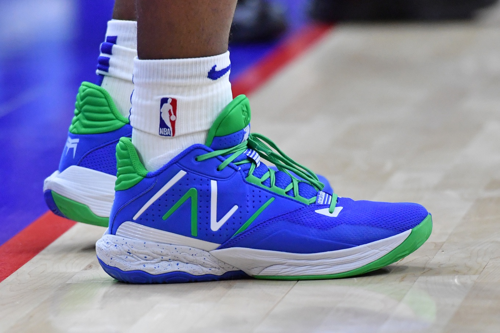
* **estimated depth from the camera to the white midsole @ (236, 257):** 95.3 centimeters
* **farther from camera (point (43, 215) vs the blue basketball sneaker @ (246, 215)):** point (43, 215)
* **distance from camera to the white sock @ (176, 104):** 92.6 centimeters
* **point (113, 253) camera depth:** 95.1 centimeters
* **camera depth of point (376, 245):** 94.4 centimeters
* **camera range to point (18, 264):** 105.4 centimeters
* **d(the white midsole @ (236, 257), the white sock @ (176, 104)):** 16.1 centimeters
